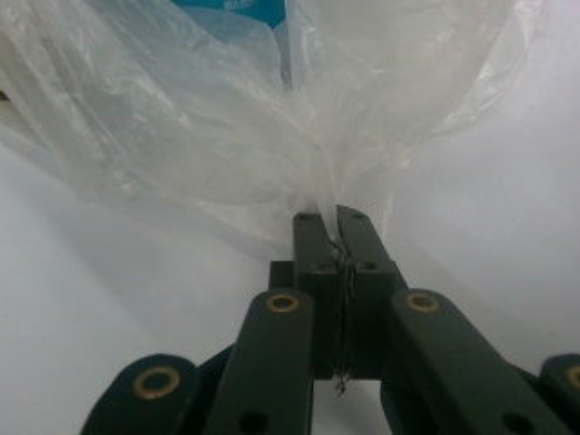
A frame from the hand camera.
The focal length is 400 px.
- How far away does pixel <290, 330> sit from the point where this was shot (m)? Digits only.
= 0.064
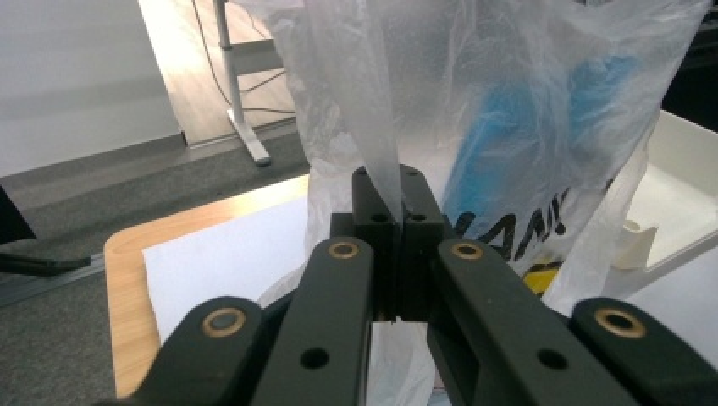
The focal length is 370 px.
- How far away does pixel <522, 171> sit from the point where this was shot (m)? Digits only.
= 0.141
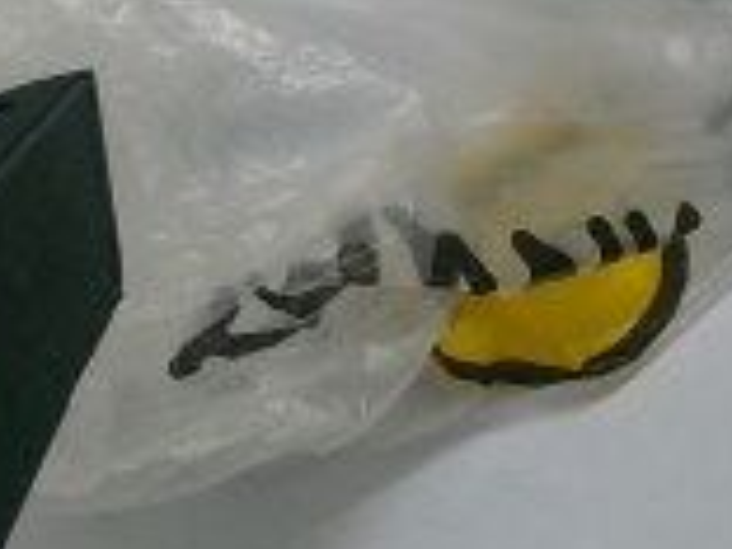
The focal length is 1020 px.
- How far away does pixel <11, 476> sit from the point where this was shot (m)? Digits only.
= 0.086
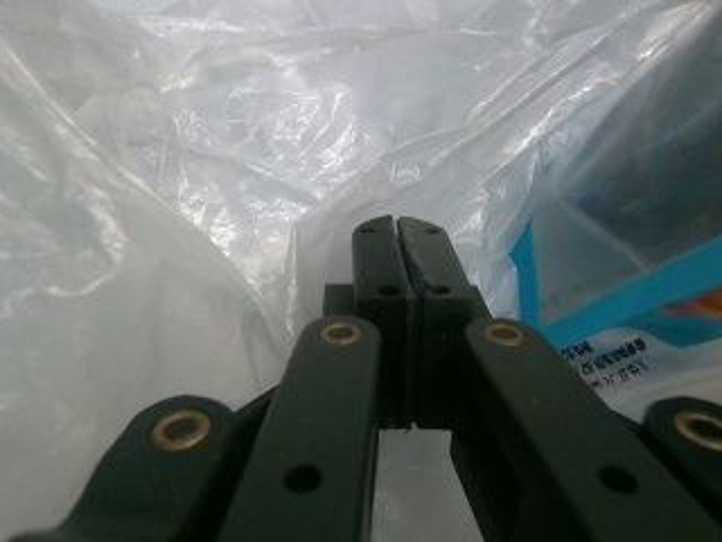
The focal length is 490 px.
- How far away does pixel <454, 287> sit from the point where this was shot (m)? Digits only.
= 0.088
